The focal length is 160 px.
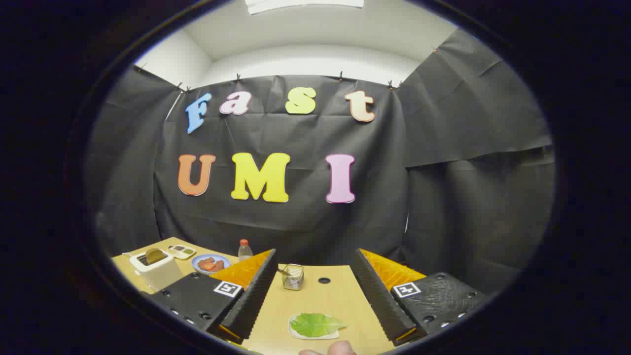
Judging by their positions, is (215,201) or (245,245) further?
(215,201)

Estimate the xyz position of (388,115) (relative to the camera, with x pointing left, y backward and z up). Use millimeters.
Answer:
(-435, -870, 473)

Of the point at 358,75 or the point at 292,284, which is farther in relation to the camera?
the point at 358,75

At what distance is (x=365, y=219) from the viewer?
34.60 inches

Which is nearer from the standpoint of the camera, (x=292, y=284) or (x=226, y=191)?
(x=292, y=284)

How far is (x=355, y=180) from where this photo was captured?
87.8cm

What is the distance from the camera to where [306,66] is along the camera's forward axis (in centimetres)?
90.3

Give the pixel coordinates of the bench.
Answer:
(340, 301)

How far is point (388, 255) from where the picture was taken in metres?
0.823

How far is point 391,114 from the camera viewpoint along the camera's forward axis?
0.874m

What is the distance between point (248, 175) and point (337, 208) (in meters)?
0.568

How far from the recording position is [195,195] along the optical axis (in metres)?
0.812

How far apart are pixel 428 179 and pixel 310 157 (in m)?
0.667

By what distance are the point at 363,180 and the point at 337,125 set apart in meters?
0.406

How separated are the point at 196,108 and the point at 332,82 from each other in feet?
3.583

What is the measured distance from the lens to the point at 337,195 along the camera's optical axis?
87.7 cm

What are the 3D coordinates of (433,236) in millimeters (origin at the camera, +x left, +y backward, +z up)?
(-555, -579, -317)

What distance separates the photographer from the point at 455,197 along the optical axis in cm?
48.8
